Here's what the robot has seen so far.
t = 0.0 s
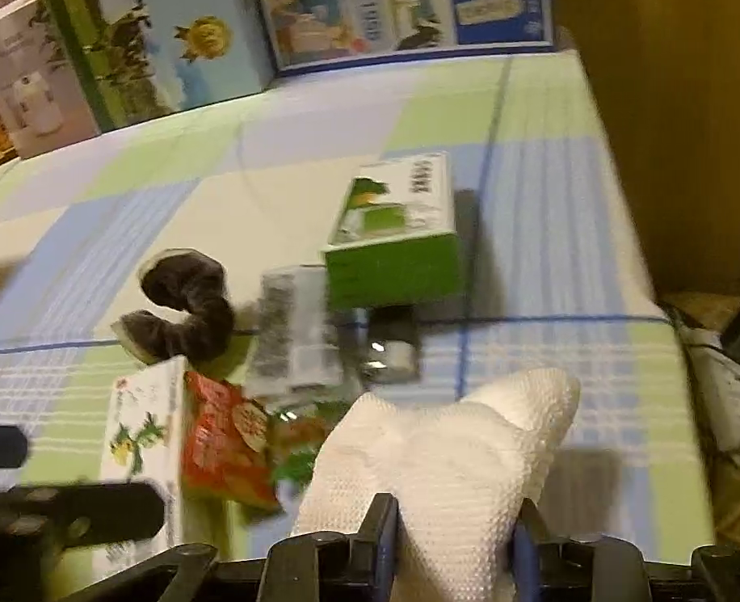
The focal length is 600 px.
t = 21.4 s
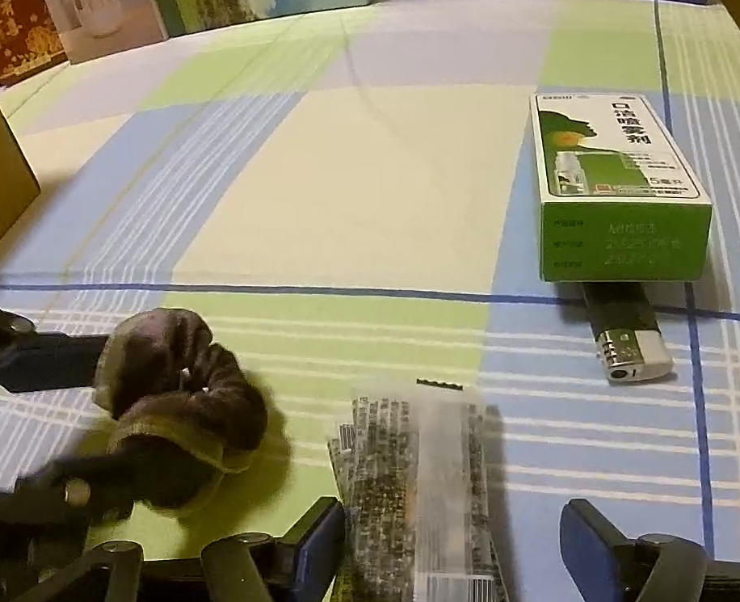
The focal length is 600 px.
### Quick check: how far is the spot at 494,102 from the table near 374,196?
The distance is about 10.3 centimetres.

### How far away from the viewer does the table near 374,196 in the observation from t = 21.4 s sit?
Roughly 28.3 centimetres.

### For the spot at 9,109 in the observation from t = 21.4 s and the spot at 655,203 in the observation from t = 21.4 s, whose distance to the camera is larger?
The spot at 9,109 in the observation from t = 21.4 s is further.

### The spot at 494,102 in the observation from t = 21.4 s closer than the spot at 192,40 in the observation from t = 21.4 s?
yes

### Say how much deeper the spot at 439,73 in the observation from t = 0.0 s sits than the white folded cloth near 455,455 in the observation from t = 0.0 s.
Just about 39.1 centimetres.

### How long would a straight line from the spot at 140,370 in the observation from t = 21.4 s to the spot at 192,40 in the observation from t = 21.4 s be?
That's roughly 44.0 centimetres.

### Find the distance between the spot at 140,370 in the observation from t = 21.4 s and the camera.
Depth: 17.8 centimetres.

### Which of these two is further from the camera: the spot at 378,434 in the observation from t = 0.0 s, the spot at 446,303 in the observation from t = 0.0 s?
Probably the spot at 446,303 in the observation from t = 0.0 s.

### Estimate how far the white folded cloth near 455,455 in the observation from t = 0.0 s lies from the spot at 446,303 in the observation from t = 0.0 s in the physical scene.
I get 16.6 centimetres.

